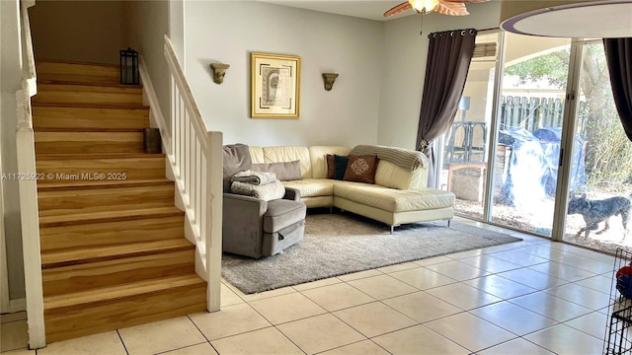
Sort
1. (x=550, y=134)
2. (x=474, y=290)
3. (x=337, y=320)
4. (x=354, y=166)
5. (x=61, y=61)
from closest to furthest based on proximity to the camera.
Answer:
(x=337, y=320) → (x=474, y=290) → (x=61, y=61) → (x=550, y=134) → (x=354, y=166)

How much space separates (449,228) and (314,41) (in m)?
3.19

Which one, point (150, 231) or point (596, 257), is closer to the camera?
point (150, 231)

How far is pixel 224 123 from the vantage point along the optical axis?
612cm

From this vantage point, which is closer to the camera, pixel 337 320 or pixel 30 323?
pixel 30 323

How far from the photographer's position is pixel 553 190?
5270mm

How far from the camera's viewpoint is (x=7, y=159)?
289 cm

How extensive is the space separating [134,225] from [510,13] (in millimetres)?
2816

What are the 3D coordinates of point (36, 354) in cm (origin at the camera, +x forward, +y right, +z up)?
(247, -148, -94)

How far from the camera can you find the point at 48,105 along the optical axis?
3738 mm

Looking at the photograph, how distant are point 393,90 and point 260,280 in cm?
443

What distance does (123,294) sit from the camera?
2.81 metres

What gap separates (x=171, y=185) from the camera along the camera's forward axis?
354cm

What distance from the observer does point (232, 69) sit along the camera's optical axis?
239 inches

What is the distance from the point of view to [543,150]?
17.6ft

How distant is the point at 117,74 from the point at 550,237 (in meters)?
4.94

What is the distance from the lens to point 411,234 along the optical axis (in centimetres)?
523

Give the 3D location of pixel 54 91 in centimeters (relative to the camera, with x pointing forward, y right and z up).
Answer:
(392, -220, 73)

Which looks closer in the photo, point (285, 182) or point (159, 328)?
point (159, 328)

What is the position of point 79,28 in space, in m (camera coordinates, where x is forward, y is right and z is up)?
(5.45, -2.77, 1.75)

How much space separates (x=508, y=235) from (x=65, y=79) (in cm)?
489

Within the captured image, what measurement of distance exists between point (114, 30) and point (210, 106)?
1428mm

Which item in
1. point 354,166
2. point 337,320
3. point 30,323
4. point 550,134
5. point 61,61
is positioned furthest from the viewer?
point 354,166
